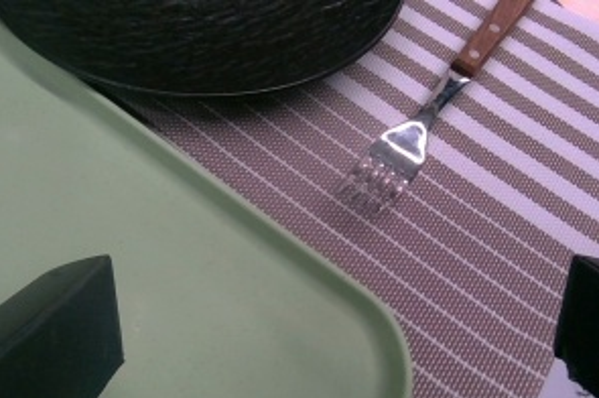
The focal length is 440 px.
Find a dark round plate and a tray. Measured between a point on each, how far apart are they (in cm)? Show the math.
Dark round plate: at (157, 45), depth ~ 19.4 cm
Tray: at (23, 181), depth ~ 17.3 cm
Gap across the image ~ 7.8 cm
Depth gap = 19.4 - 17.3 = 2.1 cm
Distance = sqrt(gap across the image**2 + depth gap**2) = sqrt(7.8**2 + 2.1**2) = 8.1 cm
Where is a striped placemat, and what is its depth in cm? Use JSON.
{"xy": [510, 204], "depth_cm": 20.2}
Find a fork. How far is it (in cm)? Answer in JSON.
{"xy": [376, 183], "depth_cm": 19.6}
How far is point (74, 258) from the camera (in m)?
0.164
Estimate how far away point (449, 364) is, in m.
0.170
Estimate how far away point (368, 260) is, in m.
0.181
